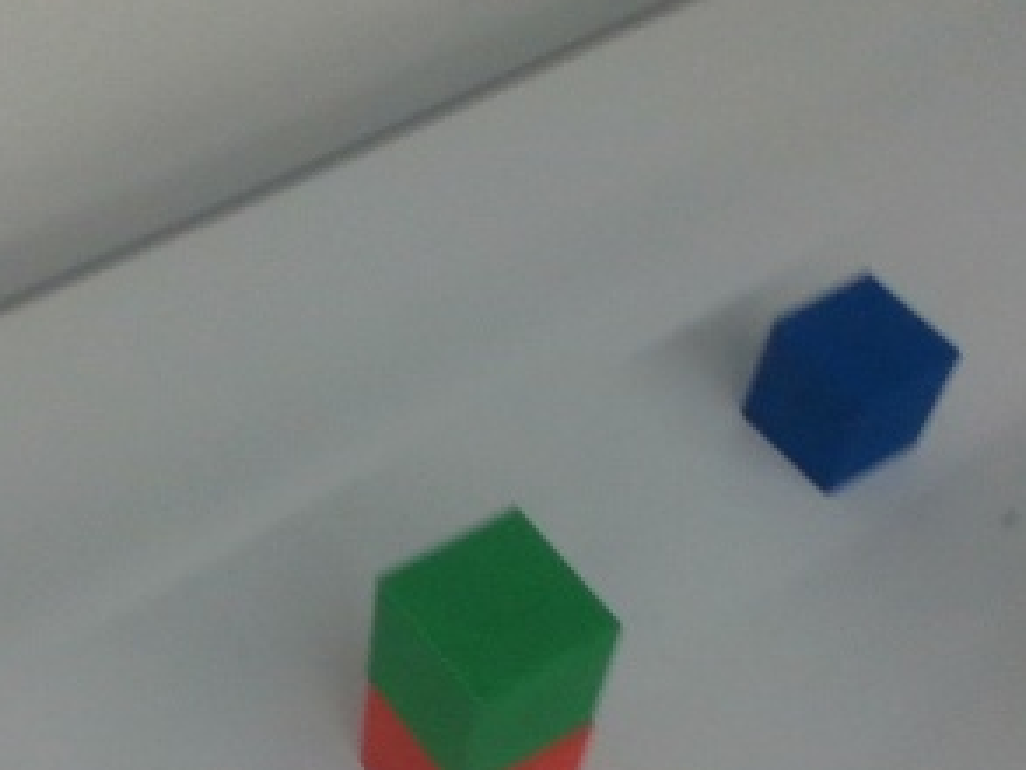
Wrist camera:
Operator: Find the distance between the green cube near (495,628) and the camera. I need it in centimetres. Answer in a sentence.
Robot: The distance from the camera to the green cube near (495,628) is 42.7 cm.
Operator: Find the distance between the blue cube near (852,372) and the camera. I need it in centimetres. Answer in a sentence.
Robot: The distance from the camera to the blue cube near (852,372) is 58.5 cm.
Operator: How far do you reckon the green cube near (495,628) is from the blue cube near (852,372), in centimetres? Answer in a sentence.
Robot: As the crow flies, the green cube near (495,628) to the blue cube near (852,372) is 23.0 cm.
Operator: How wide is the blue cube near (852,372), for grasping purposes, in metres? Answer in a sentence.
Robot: To fit around the blue cube near (852,372), the fingers should spread 0.069 m.
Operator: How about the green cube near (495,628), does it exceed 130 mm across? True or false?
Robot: false
